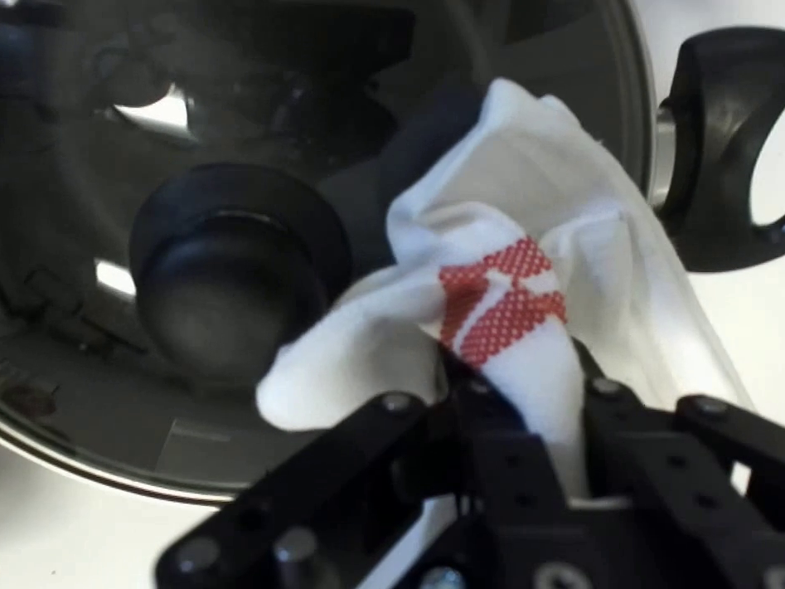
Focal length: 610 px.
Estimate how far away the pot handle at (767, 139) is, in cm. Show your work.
Physical size ≈ 10.2 cm
Opposite edges: (762, 262), (772, 29)
Size in pixels = √((772 − 762)² + (262 − 29)²) = 233 px
Depth = focal length × physical size / size in pixels = 610 × 10.2 / 233 = 26.7 cm
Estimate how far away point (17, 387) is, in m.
0.25
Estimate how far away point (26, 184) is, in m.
0.29
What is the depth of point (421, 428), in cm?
11.5
